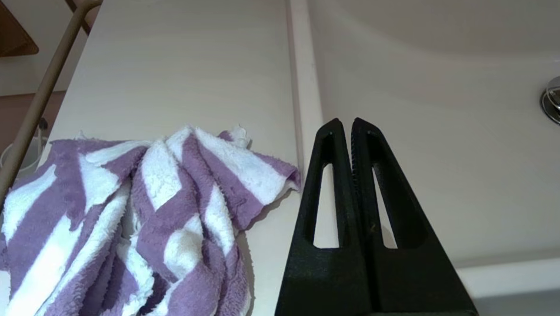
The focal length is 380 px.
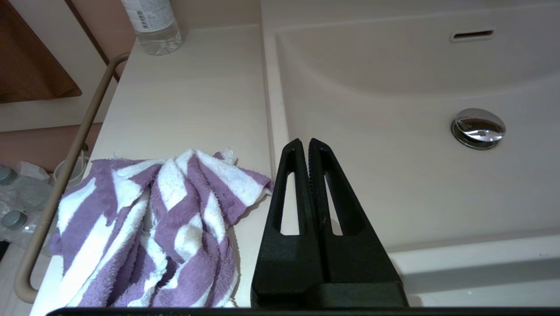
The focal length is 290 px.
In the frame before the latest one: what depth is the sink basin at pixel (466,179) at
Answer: The distance from the camera to the sink basin at pixel (466,179) is 0.340 metres.
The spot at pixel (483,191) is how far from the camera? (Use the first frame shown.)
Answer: Measured from the camera, the spot at pixel (483,191) is 0.333 metres away.
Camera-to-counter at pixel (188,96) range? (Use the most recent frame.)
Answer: The counter at pixel (188,96) has a depth from the camera of 0.401 metres.
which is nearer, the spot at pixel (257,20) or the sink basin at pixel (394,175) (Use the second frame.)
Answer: Between the spot at pixel (257,20) and the sink basin at pixel (394,175), the one closer to the camera is the sink basin at pixel (394,175).
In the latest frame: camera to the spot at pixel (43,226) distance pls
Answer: In camera coordinates, the spot at pixel (43,226) has a depth of 0.317 metres.
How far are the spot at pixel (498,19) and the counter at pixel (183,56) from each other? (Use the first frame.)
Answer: The Euclidean distance from the spot at pixel (498,19) to the counter at pixel (183,56) measures 0.350 metres.
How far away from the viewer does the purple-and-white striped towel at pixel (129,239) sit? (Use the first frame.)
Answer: The camera is separated from the purple-and-white striped towel at pixel (129,239) by 0.250 metres.
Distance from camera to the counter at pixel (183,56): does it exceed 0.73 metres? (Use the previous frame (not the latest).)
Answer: No.
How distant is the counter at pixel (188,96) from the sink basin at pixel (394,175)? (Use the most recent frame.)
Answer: In the real scene, the sink basin at pixel (394,175) and the counter at pixel (188,96) are separated by 0.298 metres, point to point.
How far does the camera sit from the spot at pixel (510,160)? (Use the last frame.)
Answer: The spot at pixel (510,160) has a depth from the camera of 0.380 metres.
